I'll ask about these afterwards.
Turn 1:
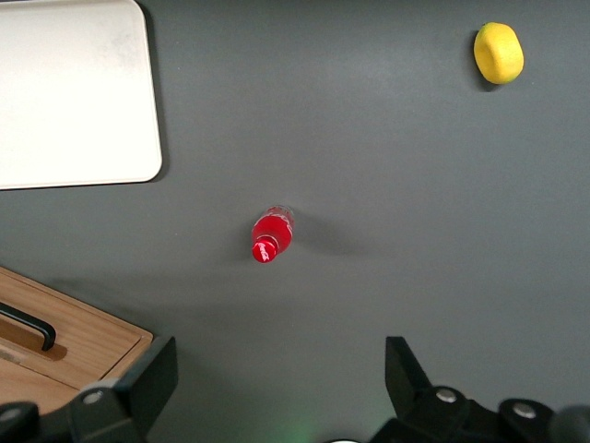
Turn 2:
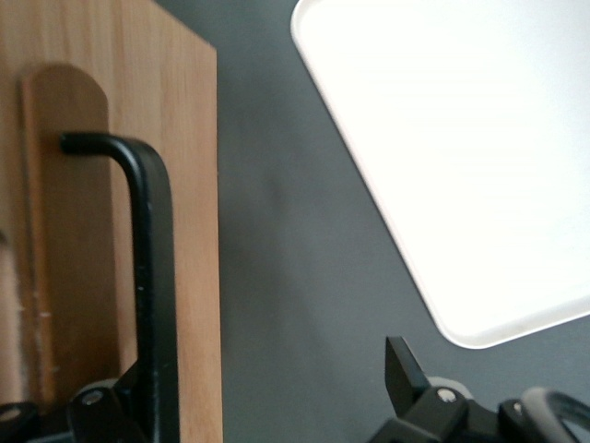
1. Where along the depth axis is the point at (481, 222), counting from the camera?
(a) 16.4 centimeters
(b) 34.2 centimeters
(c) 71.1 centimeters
(b)
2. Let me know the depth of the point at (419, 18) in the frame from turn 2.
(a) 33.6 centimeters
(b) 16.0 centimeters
(a)
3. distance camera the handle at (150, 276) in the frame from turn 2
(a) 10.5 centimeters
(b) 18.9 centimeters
(a)
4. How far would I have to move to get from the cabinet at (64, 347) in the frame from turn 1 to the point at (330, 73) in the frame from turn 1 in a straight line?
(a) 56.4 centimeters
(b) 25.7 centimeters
(a)
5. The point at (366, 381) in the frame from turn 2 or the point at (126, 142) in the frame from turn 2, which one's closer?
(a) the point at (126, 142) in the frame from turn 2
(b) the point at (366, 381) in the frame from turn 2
(a)
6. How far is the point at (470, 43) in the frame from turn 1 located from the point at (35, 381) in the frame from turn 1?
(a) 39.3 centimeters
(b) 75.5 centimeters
(b)
